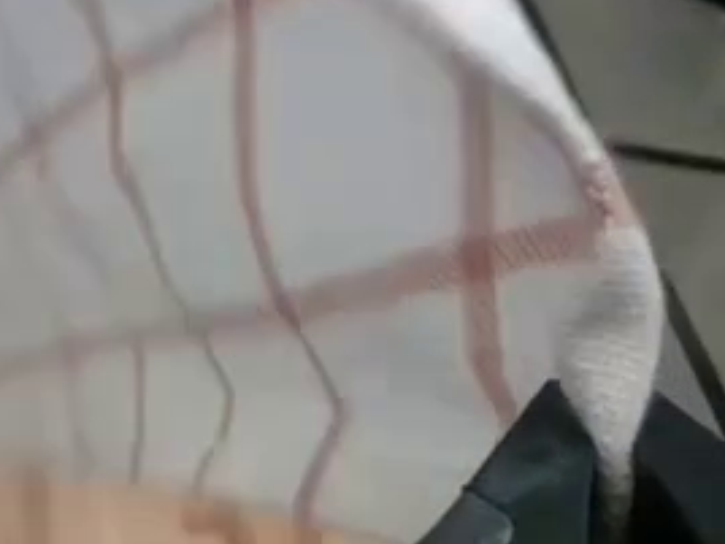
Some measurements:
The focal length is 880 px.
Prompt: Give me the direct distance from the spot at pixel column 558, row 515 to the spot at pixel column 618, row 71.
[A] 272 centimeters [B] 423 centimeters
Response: [A] 272 centimeters

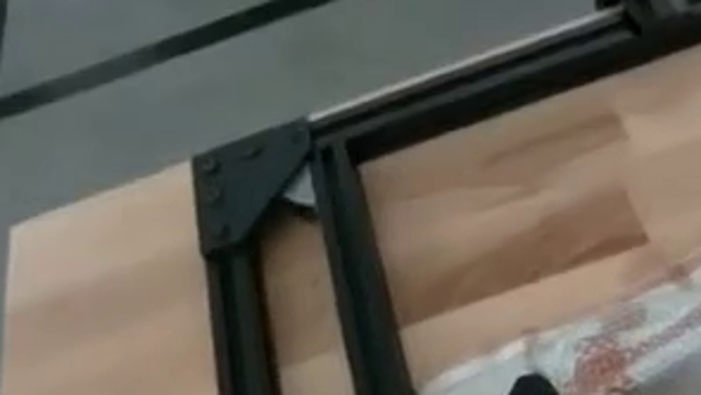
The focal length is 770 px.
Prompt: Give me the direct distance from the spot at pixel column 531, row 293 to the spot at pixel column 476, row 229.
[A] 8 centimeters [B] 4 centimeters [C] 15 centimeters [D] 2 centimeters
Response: [B] 4 centimeters

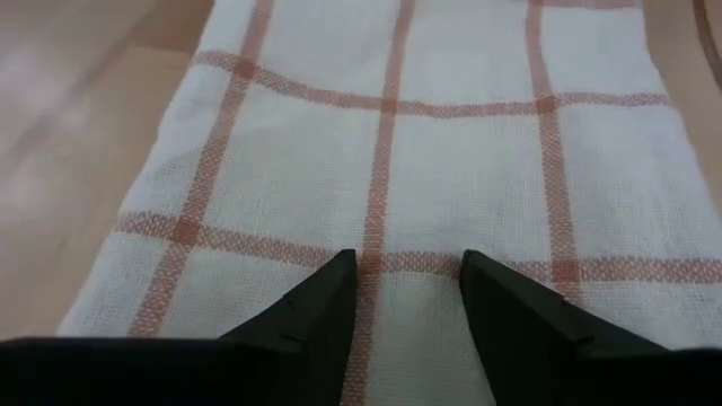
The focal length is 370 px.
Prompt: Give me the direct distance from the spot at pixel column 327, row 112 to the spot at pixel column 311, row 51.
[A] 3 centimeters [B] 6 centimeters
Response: [A] 3 centimeters

